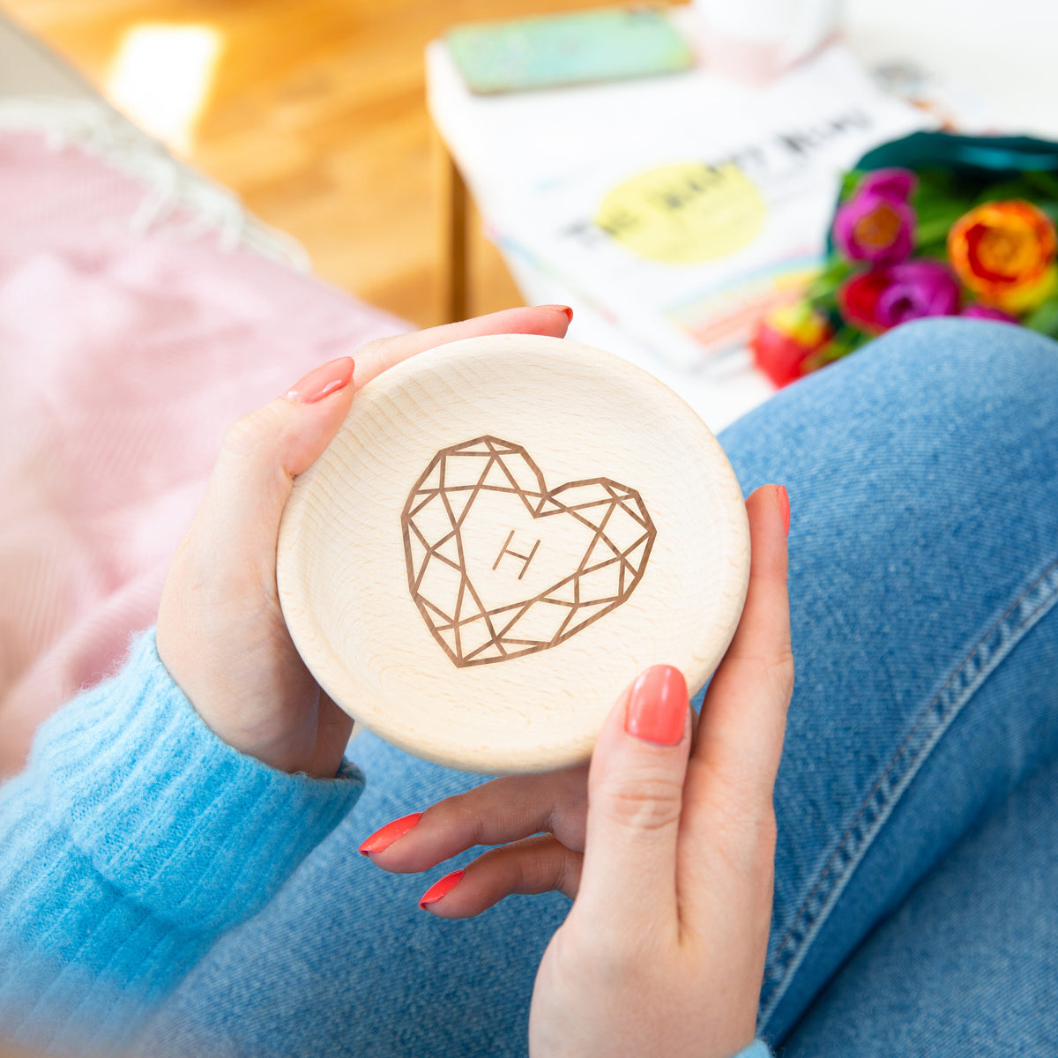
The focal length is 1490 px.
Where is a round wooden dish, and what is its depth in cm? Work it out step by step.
Position in the image: (510, 550)
Endpoints: (294, 636), (729, 465)
Apparent size = sqrt((729 - 294)^2 + (636 - 465)^2) = 467 px
Physical size ≈ 10.3 cm
Depth = focal length * physical size / apparent size = 1490 * 10.3 / 467 = 32.9 cm
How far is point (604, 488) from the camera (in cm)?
33.6
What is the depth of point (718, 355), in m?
0.492
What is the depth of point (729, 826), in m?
0.290
